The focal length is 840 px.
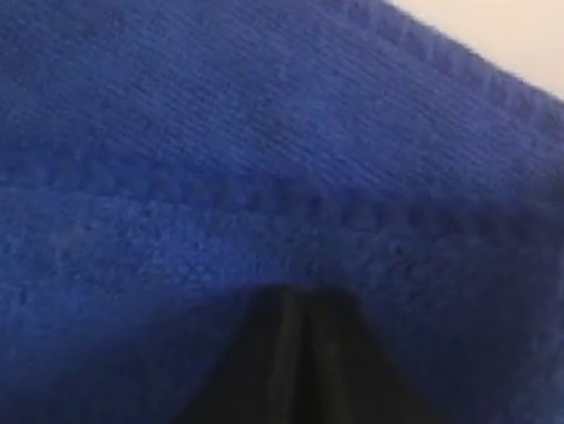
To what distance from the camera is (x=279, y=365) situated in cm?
9.5

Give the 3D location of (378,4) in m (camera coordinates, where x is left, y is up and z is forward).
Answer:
(-0.014, 0.030, 0.119)

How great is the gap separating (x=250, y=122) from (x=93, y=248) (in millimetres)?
28

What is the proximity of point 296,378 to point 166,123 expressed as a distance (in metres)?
0.042

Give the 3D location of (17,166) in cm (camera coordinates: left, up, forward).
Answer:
(3.6, 0.6, 11.7)

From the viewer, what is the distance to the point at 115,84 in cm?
11.8

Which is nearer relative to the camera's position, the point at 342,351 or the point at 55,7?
the point at 342,351

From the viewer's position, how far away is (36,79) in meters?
0.119

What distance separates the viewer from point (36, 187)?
117 millimetres

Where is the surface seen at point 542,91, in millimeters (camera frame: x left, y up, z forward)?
(-37, 17, 119)

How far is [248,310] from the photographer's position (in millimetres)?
117

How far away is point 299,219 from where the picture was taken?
0.116 m

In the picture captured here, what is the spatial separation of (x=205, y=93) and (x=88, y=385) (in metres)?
0.043

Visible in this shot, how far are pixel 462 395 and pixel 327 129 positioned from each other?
0.131 feet

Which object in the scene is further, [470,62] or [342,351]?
[470,62]

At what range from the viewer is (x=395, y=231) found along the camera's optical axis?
11.6cm

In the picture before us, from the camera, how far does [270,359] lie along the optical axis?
9.6 centimetres

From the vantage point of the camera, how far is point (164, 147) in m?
0.118

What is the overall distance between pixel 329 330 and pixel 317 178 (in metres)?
0.024
